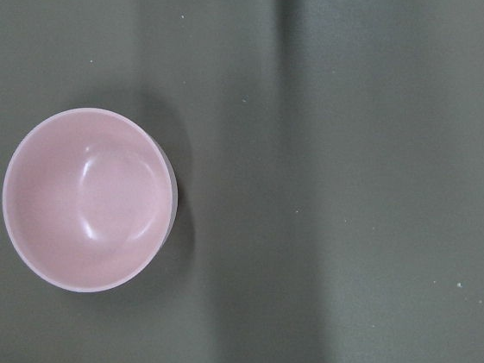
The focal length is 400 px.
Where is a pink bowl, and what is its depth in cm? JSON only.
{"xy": [87, 199], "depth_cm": 34.6}
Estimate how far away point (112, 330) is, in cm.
34.8
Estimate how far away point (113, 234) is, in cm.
34.3
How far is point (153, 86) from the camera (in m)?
0.349
